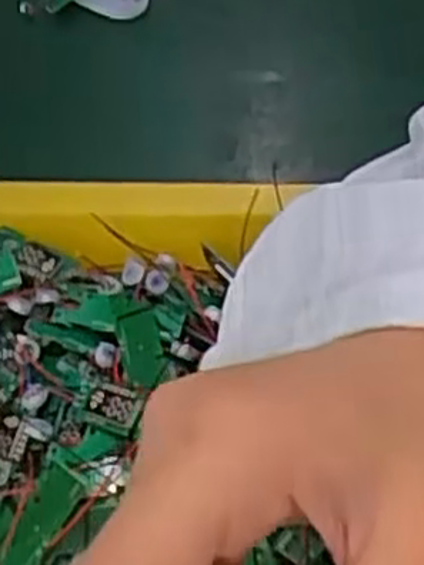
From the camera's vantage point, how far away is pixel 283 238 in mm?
277

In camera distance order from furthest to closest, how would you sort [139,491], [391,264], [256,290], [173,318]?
[173,318] > [256,290] > [391,264] > [139,491]

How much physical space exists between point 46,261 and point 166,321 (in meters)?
0.049

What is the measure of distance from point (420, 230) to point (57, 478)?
0.125m

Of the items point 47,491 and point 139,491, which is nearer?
point 139,491

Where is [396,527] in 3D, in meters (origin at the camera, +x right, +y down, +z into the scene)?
(0.033, 0.043, 0.174)

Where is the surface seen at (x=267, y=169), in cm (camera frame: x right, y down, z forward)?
(2.2, -4.6, 38.2)

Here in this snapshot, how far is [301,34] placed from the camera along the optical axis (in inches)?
16.62

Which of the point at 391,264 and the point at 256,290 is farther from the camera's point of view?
the point at 256,290

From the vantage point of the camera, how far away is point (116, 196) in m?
0.339

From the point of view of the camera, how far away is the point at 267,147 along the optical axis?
385mm

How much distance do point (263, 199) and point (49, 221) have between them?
3.01 inches

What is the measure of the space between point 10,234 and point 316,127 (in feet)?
0.452

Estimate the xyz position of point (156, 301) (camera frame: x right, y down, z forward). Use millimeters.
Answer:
(-18, 6, 318)

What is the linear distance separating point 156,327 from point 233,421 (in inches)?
5.48

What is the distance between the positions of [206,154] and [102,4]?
0.093m

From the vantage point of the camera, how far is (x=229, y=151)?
1.274 ft

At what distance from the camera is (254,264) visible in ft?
0.917

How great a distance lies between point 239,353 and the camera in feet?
0.846

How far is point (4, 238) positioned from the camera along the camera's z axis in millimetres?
338

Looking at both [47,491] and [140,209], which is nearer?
[47,491]

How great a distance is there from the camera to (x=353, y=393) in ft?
0.594

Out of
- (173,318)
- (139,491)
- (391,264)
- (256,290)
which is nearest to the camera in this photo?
(139,491)
